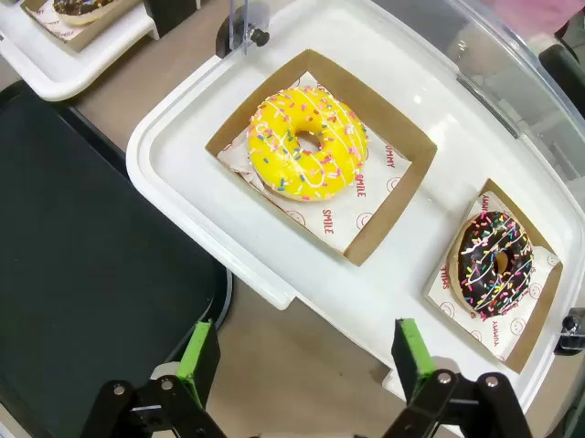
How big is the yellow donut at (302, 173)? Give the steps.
Real size ≈ 8.7 cm
Edges: (264, 102), (346, 185)
Size in the image = √((346 − 264)² + (185 − 102)²) = 117 px
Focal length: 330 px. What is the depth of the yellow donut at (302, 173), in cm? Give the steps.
Distance from the camera = focal length × real size / size in the image = 330 × 8.7 / 117 = 24.5 cm
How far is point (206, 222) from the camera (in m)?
0.226
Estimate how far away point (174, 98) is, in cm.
23.7
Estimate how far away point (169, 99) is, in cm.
23.7
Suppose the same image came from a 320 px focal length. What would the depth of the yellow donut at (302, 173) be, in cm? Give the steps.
Distance from the camera = focal length × real size / size in the image = 320 × 8.7 / 117 = 23.8 cm
